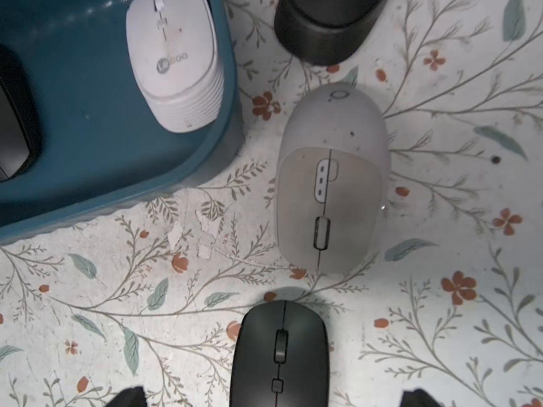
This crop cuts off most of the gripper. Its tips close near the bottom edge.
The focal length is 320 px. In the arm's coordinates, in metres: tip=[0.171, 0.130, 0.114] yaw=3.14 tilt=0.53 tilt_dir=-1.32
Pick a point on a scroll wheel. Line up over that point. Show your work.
Scroll wheel: at (281, 333)
Spot straight below the gripper: (302, 325)
Offset right in the picture ≈ -0.012 m
Offset up in the picture ≈ -0.004 m
Picture right, in the arm's axes = (cos(yaw), sin(yaw)) = (cos(3.14), sin(3.14)) = (-1.000, 0.002)
Picture up, in the arm's axes = (-sin(yaw), cos(yaw)) = (-0.002, -1.000)
Move = offset right × picture right + offset up × picture up = -0.012 × (-1.000, 0.002) + (-0.004) × (-0.002, -1.000) = (0.012, 0.004) m
Goal = tip + move = (0.171, 0.130) + (0.012, 0.004) = (0.183, 0.134) m
Distance to move = √(0.012² + 0.004²) = 0.013 m
Already lined up (within 0.02 m)? 0.013 < 0.02, so yes
